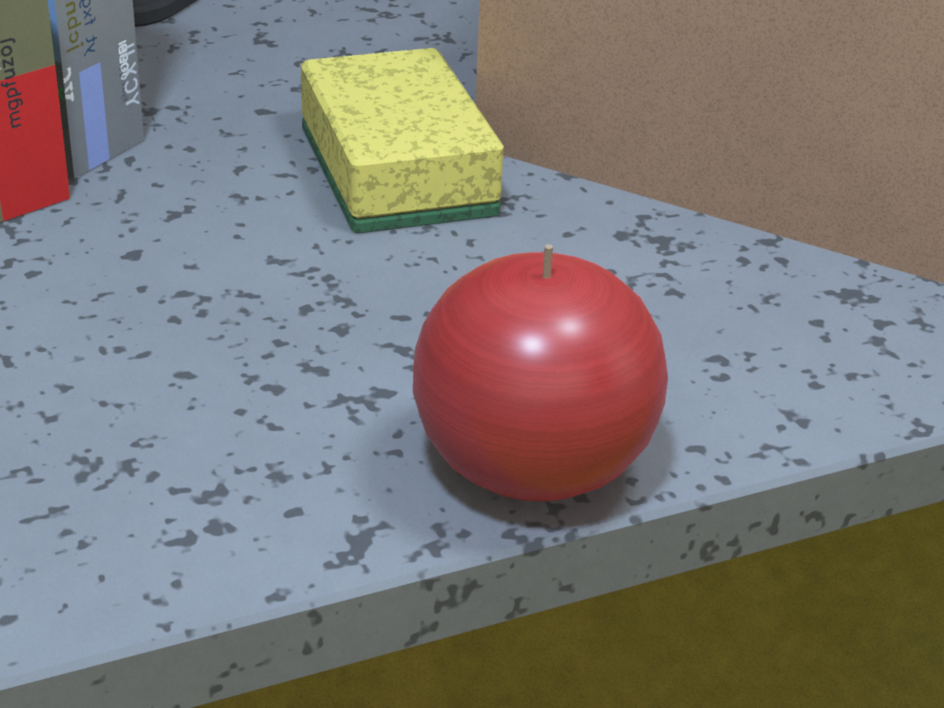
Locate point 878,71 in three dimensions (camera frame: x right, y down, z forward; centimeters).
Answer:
(14.6, -10.2, 61.4)

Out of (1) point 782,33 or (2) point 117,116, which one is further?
(2) point 117,116

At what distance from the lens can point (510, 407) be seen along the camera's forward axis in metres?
0.485

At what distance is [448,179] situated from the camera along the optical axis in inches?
25.79

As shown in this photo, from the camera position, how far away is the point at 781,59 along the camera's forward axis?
63.0 centimetres

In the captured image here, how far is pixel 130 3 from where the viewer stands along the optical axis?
2.223 feet

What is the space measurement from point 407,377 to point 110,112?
196mm

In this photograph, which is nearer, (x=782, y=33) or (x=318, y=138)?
(x=782, y=33)

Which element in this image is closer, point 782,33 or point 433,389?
point 433,389

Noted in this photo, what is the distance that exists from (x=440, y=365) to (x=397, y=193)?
16.9 centimetres

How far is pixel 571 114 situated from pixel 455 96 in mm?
48

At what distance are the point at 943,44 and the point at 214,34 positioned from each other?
1.170ft

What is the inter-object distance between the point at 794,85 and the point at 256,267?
21.2cm

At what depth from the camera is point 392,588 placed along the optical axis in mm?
497

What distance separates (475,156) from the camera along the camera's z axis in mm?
653

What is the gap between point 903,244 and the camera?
64.3 centimetres

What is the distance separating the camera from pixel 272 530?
512mm

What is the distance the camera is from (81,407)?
1.836ft

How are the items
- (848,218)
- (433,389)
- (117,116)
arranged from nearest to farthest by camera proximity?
(433,389) < (848,218) < (117,116)

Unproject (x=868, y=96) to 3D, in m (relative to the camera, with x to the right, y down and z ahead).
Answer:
(0.145, -0.094, 0.620)

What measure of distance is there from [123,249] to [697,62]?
0.751ft

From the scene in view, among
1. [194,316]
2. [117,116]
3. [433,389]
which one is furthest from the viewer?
[117,116]

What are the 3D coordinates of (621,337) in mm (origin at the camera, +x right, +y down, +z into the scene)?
(43, -5, 493)
